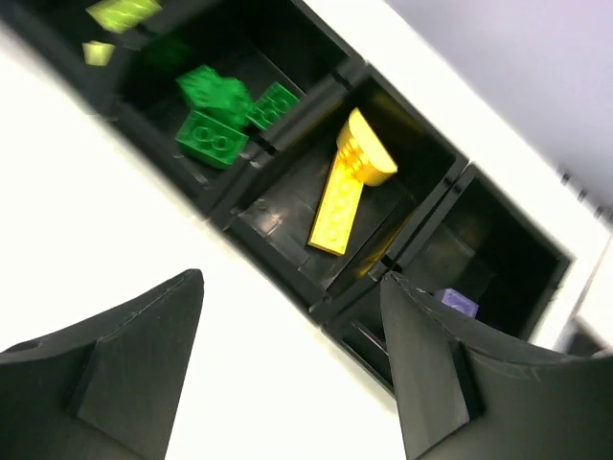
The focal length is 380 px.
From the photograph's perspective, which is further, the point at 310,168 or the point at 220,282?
the point at 310,168

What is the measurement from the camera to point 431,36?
465 mm

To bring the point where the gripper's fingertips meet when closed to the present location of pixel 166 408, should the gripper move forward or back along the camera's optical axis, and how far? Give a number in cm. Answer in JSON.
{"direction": "back", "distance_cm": 3.7}

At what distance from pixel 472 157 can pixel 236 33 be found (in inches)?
10.86

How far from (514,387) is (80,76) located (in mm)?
324

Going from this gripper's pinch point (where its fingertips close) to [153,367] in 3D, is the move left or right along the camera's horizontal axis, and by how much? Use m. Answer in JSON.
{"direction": "left", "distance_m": 0.036}

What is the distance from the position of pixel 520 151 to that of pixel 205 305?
391mm

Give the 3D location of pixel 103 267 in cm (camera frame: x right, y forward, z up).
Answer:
(-15.0, 28.1, -2.4)

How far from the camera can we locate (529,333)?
27.6 centimetres

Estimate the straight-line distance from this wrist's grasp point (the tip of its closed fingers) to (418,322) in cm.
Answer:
6.2

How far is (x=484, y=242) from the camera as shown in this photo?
1.143 feet

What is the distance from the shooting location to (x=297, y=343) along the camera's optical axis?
0.30 m

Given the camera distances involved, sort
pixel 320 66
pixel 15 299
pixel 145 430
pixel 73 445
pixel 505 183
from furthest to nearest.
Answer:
pixel 505 183, pixel 320 66, pixel 15 299, pixel 145 430, pixel 73 445

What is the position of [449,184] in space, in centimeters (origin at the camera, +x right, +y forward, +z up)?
(11.5, 29.2, 4.0)

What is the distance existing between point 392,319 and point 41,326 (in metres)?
0.25

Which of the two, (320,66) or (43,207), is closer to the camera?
(43,207)

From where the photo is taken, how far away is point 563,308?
388 millimetres

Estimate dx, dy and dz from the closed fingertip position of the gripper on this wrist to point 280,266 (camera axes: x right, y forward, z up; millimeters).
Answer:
(-11, 131, -6)

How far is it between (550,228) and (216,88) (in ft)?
1.25

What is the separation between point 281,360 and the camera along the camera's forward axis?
0.30 meters

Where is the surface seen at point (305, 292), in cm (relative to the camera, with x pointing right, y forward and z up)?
(0.2, 28.0, -4.2)

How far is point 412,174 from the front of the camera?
1.132 feet

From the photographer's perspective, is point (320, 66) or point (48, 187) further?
point (320, 66)

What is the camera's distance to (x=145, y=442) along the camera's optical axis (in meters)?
0.10

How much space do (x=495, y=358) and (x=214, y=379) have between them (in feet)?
0.84

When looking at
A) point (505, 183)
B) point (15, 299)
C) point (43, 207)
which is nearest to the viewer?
point (15, 299)

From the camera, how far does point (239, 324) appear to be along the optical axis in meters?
0.30
